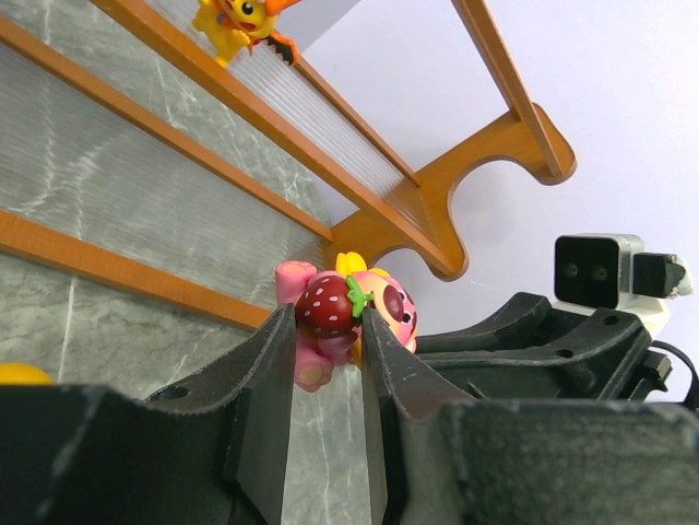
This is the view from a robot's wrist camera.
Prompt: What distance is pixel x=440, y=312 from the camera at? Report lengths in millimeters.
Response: 631 millimeters, roughly.

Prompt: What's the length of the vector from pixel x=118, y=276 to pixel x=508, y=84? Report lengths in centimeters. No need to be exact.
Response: approx 31 centimeters

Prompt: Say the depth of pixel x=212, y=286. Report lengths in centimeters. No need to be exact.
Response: Roughly 38 centimeters.

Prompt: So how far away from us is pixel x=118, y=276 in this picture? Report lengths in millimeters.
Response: That's 280 millimeters.

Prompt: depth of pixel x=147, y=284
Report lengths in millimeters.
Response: I'd say 295 millimeters.

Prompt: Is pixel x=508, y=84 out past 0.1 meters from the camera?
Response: yep

